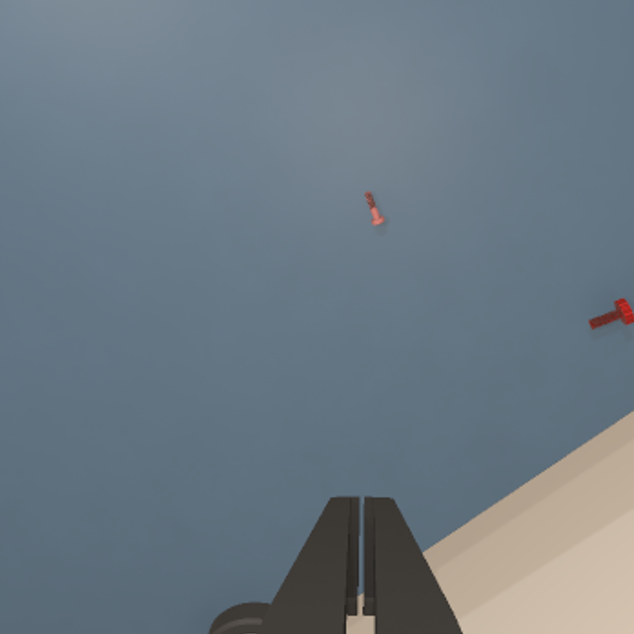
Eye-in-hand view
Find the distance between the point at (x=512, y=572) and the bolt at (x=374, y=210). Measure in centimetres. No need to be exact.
58
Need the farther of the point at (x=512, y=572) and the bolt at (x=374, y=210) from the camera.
point at (x=512, y=572)
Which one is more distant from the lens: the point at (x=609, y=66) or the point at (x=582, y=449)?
point at (x=582, y=449)
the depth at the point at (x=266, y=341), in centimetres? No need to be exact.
48
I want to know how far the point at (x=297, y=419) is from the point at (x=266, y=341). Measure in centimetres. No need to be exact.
7
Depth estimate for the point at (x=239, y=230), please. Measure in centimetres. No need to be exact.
45
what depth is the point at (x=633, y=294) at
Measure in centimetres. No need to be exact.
44
